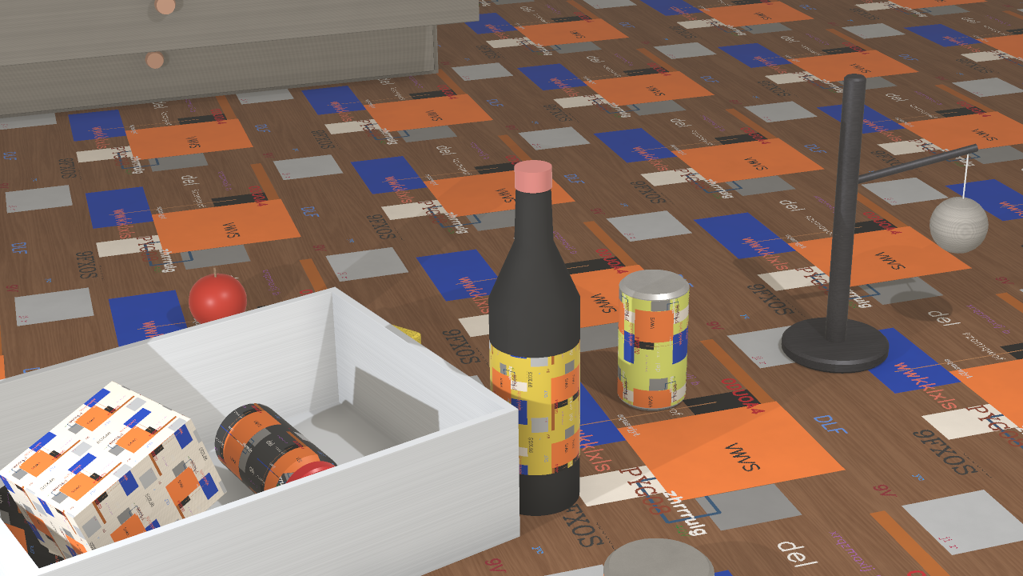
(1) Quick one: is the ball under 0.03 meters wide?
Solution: no
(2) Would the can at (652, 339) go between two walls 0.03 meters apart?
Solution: no
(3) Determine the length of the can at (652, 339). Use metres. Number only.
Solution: 0.13
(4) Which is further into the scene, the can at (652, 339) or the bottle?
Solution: can
